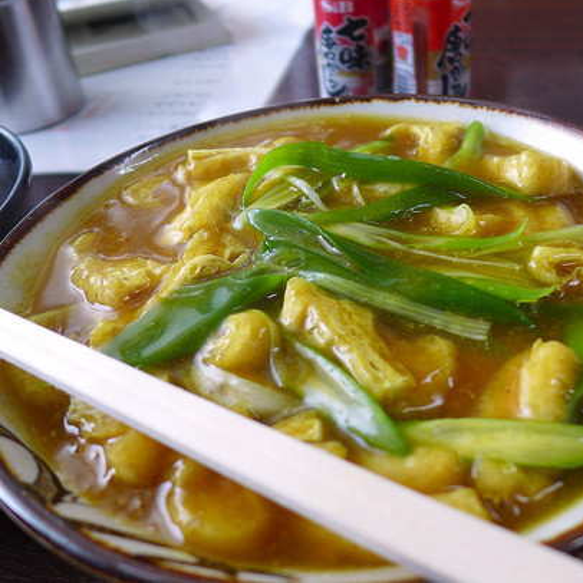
Tell me the distance from the viewpoint to the white paper menu at (181, 84).
=> Approx. 56.5 cm
What's the fried tofu slice at (345, 338)'s width?
=> Approx. 1.7 cm
At what distance from the camera does the green onion at (372, 170) appear?
=> Approx. 37.4 cm
how long the green onion at (372, 170) is?
=> Approx. 9.6 cm
